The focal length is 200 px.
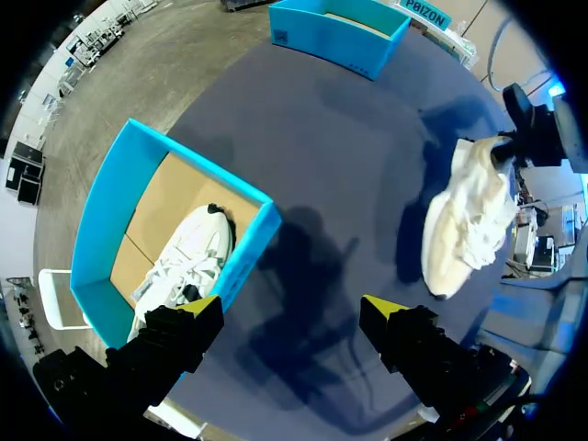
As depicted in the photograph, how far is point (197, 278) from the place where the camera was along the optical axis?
0.796ft

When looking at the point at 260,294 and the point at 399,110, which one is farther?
the point at 399,110

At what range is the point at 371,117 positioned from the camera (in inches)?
13.51

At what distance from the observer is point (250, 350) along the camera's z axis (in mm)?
306

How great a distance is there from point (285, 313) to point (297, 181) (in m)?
0.23

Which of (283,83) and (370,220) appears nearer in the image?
(370,220)

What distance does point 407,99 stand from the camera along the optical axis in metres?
0.35

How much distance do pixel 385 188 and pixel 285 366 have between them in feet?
1.27

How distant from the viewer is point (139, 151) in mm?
255

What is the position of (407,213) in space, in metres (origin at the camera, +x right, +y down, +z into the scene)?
(0.220, -0.022, 0.326)

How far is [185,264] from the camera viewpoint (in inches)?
9.27

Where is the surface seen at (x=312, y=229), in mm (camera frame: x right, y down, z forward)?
(34, 7, 324)

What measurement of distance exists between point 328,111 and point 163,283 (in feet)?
1.39

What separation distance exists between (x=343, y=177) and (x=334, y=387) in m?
0.43

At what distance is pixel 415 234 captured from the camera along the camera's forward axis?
0.32 metres

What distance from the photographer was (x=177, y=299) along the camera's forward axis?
0.23 metres

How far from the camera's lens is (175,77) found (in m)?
1.24

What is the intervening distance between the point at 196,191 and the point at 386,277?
384 mm

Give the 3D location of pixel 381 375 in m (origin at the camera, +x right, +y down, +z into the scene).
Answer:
(0.195, 0.329, 0.296)

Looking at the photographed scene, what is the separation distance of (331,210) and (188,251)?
235 mm
